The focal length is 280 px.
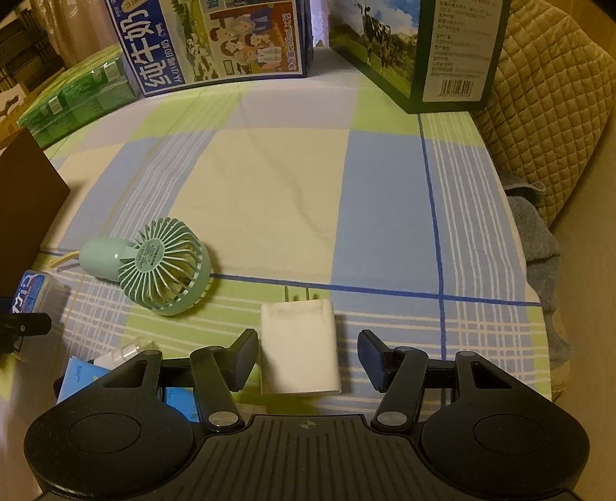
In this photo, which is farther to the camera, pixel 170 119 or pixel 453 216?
pixel 170 119

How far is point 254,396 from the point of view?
0.158m

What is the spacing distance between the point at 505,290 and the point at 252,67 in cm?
40.2

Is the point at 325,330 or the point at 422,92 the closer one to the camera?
the point at 325,330

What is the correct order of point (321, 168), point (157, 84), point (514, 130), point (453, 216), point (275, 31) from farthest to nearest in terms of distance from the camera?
1. point (514, 130)
2. point (157, 84)
3. point (275, 31)
4. point (321, 168)
5. point (453, 216)

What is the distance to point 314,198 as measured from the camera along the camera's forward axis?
0.746 feet

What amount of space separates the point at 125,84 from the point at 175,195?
12.38 inches

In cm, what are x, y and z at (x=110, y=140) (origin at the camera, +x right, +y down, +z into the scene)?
(-28.9, -18.6, 32.0)

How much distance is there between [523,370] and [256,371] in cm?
17.9

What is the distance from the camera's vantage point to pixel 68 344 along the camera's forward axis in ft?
0.580

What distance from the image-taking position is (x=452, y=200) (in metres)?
0.219

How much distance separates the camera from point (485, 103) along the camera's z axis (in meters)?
0.279

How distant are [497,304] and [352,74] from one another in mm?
350

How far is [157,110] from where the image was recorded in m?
0.340

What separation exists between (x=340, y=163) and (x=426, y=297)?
0.140m

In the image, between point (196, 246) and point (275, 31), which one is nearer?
point (196, 246)

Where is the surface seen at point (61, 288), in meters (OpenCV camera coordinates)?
(-0.240, 0.021, 0.205)

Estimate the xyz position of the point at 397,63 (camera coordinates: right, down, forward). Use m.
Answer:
(0.100, -0.226, 0.252)

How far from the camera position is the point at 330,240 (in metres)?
0.207

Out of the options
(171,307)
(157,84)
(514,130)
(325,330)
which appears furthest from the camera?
(514,130)

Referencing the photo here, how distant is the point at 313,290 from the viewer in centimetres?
18.9

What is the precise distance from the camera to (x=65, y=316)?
19.0 centimetres

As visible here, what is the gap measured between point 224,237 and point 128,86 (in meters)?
0.388
